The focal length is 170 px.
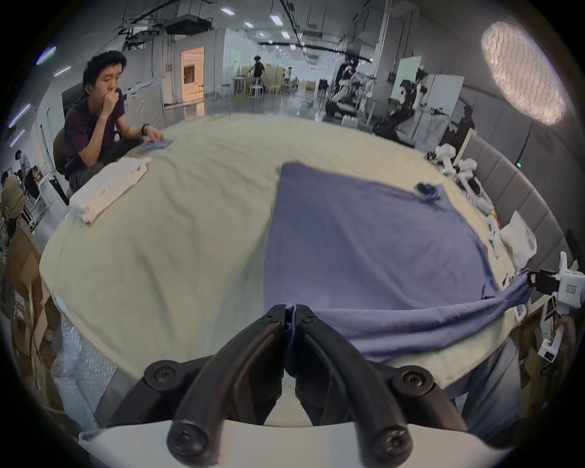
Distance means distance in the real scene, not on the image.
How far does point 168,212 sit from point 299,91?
6644 mm

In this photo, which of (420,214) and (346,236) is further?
(420,214)

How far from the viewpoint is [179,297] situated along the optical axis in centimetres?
18.0

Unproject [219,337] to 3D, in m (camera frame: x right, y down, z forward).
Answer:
(-0.082, 0.116, 0.161)

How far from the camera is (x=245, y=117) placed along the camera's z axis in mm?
766

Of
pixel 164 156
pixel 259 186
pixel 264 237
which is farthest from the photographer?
pixel 164 156

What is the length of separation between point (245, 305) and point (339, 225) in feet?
0.672

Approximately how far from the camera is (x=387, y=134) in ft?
6.701

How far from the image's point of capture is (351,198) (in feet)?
1.188

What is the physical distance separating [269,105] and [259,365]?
4796 mm

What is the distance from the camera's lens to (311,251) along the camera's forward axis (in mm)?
257

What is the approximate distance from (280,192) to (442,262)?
1.251ft

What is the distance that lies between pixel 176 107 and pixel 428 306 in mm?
6545

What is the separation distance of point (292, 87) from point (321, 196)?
657.2cm

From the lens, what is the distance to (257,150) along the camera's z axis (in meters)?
0.469

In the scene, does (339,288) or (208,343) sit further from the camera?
(339,288)

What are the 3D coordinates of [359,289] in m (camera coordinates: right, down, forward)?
(0.094, 0.078, 0.224)

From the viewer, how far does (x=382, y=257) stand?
0.268m

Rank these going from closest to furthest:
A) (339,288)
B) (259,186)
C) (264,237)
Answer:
(339,288)
(264,237)
(259,186)

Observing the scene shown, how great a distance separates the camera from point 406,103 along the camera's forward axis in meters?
1.734

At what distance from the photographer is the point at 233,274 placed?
0.215 meters

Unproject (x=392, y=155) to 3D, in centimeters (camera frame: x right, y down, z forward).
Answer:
(45.9, -36.4, 65.8)

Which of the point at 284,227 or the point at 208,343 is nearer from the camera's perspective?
the point at 208,343
